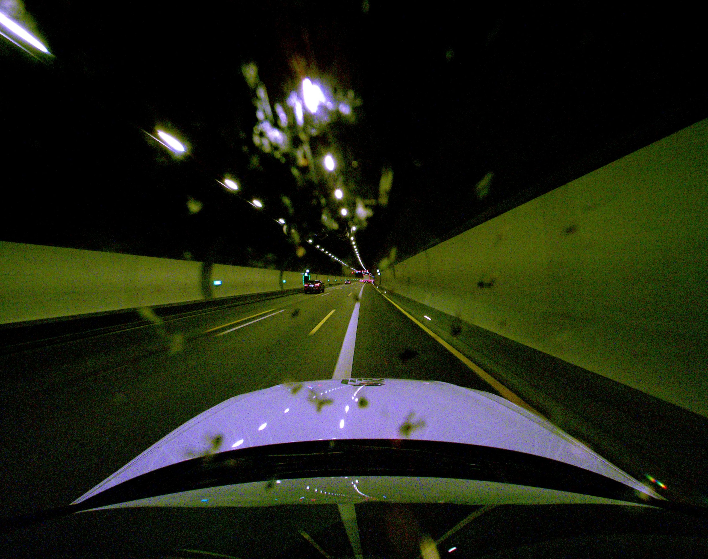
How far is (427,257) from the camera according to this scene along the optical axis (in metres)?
14.8

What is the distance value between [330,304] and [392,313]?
6109mm

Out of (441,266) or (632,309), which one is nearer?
(632,309)

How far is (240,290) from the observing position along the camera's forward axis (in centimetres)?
2790

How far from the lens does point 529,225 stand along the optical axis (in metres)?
5.69

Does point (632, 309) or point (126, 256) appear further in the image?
point (126, 256)

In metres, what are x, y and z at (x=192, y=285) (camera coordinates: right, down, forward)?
(-12.75, 0.57, 20.28)

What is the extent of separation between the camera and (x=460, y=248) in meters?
9.68

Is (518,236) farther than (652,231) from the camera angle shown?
Yes

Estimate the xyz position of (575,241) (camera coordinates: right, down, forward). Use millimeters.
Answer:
(3724, -623, 4564)

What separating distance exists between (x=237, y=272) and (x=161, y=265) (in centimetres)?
1030

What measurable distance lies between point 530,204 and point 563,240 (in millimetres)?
1088

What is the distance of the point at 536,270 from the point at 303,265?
4908 centimetres

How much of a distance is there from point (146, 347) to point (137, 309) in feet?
35.7

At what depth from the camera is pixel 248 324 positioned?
33.1ft

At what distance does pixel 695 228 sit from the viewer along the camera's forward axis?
292cm

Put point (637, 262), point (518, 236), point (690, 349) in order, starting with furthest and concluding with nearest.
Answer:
point (518, 236), point (637, 262), point (690, 349)

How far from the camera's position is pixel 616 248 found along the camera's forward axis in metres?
3.83

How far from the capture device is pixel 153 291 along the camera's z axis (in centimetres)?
1649

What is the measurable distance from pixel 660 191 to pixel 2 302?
17842 mm

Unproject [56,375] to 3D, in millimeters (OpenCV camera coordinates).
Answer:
(-5517, 1764, 4827)

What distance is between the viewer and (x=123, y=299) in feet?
47.3

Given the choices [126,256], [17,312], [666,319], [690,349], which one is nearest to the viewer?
[690,349]
